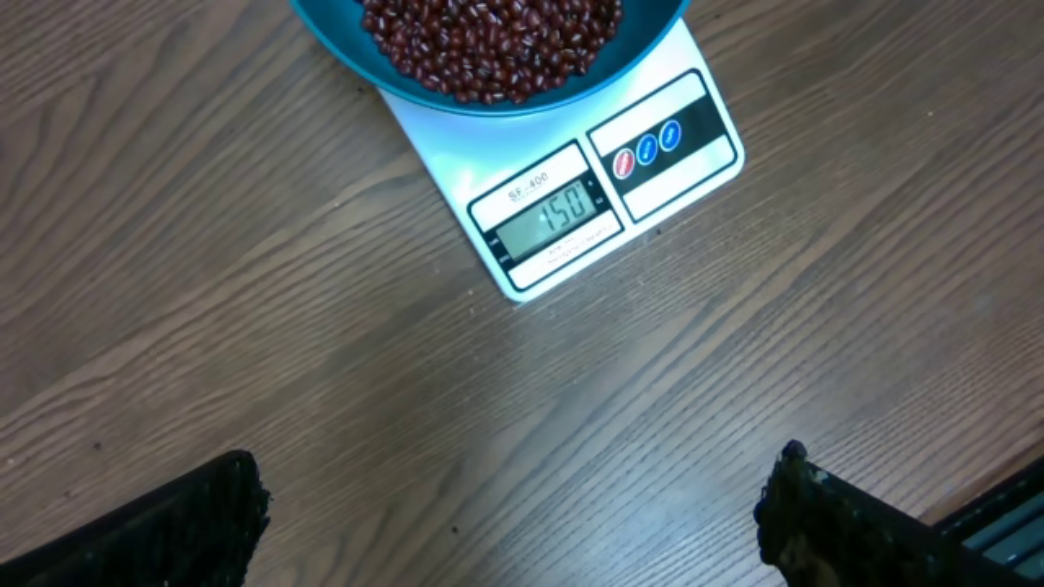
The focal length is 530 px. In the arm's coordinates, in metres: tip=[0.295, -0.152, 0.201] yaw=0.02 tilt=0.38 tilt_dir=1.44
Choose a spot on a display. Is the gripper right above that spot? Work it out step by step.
Display: at (563, 211)
Spot straight below the gripper: (499, 324)
Offset right in the image ≈ 0.034 m
Offset up in the image ≈ 0.063 m
Image right, in the arm's axes = (cos(yaw), sin(yaw)) = (cos(0.02), sin(0.02)) = (1.000, 0.020)
Image up, in the arm's axes = (-sin(yaw), cos(yaw)) = (-0.020, 1.000)
Move = offset right · image right + offset up · image up = 0.034 · (1.000, 0.020) + 0.063 · (-0.020, 1.000) = (0.033, 0.064) m
New position = tip + move = (0.295, -0.152) + (0.033, 0.064) = (0.328, -0.088) m
Length of the move = √(0.033² + 0.064²) = 0.072 m
Lined up (within 0.02 m)? 0.072 ≥ 0.02, so no
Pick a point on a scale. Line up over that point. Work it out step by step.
Scale: at (563, 178)
Spot straight below the gripper: (499, 324)
Offset right in the image ≈ 0.033 m
Offset up in the image ≈ 0.080 m
Image right, in the arm's axes = (cos(yaw), sin(yaw)) = (cos(0.02), sin(0.02)) = (1.000, 0.020)
Image up, in the arm's axes = (-sin(yaw), cos(yaw)) = (-0.020, 1.000)
Move = offset right · image right + offset up · image up = 0.033 · (1.000, 0.020) + 0.080 · (-0.020, 1.000) = (0.031, 0.081) m
New position = tip + move = (0.295, -0.152) + (0.031, 0.081) = (0.326, -0.071) m
Length of the move = √(0.031² + 0.081²) = 0.087 m
Already lined up (within 0.02 m)? 0.087 ≥ 0.02, so no
